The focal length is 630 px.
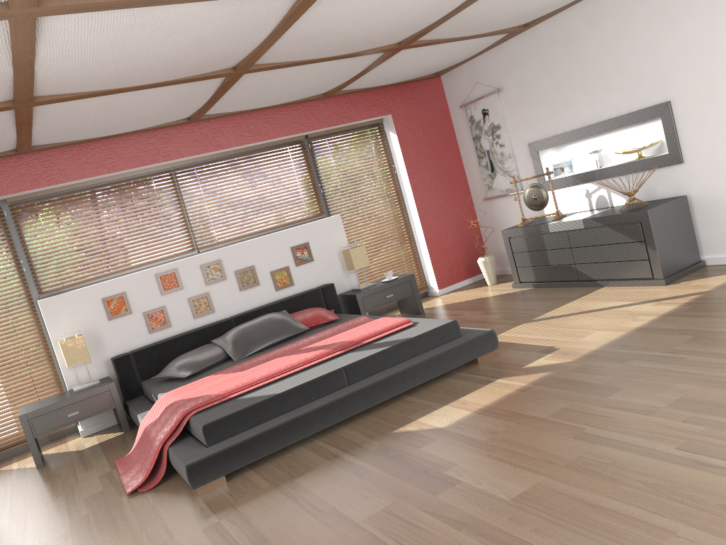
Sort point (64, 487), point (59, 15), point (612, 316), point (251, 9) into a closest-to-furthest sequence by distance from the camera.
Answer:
point (59, 15) < point (251, 9) < point (64, 487) < point (612, 316)

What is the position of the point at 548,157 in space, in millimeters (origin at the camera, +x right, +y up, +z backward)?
(1892, 1176, -6417)

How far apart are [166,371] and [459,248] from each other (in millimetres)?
3712

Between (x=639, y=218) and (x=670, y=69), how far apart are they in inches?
47.3

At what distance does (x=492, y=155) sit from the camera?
6.91m

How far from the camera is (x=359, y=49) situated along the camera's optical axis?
470 cm

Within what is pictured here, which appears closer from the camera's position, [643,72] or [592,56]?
[643,72]

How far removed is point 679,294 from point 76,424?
5.05m

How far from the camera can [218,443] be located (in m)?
3.50

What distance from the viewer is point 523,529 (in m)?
2.22

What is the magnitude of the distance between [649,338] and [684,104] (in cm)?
221

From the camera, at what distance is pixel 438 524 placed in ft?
7.88

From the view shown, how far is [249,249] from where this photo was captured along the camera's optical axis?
19.8 ft

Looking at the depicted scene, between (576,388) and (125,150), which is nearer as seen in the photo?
(576,388)

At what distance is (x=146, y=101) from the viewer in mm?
4403

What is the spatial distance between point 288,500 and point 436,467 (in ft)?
2.35

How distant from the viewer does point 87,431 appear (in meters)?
5.29

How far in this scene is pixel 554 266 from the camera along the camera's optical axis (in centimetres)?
586

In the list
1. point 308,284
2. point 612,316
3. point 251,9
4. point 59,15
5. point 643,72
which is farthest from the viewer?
point 308,284

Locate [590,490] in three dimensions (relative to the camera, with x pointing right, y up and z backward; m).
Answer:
(0.85, -0.81, -2.35)

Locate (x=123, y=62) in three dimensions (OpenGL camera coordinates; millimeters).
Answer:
(-1294, 1130, -3391)

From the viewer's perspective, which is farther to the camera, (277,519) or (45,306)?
(45,306)

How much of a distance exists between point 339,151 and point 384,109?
694 mm
